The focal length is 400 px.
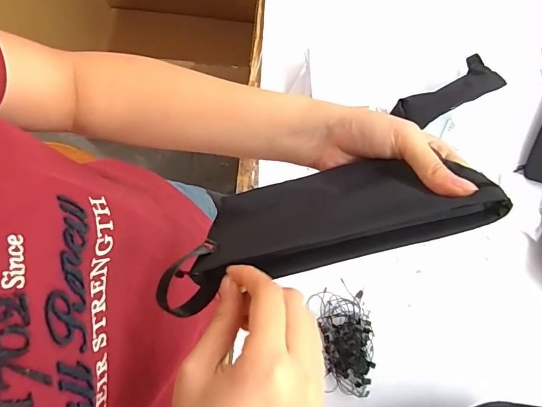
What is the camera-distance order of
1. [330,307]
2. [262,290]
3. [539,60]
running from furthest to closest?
[539,60], [330,307], [262,290]

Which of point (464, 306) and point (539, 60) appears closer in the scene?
point (464, 306)

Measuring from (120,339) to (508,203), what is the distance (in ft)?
0.85

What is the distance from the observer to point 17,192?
0.672 feet

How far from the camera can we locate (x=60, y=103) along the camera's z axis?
304 millimetres

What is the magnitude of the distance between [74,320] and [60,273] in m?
0.03

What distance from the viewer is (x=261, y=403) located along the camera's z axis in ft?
0.61

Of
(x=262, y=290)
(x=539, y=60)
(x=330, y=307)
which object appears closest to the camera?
(x=262, y=290)

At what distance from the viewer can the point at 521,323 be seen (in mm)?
552

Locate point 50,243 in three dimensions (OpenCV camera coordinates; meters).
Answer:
(-0.118, 0.021, 0.217)

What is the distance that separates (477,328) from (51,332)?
20.58 inches

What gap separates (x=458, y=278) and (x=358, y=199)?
376mm

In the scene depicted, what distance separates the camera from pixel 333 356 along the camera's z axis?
1.739 ft

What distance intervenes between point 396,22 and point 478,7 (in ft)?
0.45

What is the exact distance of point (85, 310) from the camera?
0.24 meters

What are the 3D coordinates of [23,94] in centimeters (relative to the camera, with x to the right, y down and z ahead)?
(-17.7, -7.8, 28.2)

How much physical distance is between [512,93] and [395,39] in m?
0.20

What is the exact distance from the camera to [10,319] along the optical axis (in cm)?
19.4

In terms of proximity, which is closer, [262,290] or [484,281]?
[262,290]

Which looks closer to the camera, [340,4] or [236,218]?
[236,218]

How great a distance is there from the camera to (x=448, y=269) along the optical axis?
0.56 m

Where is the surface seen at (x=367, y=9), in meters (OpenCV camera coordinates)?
(0.157, -0.316, 0.632)

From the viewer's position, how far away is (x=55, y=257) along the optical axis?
219 mm
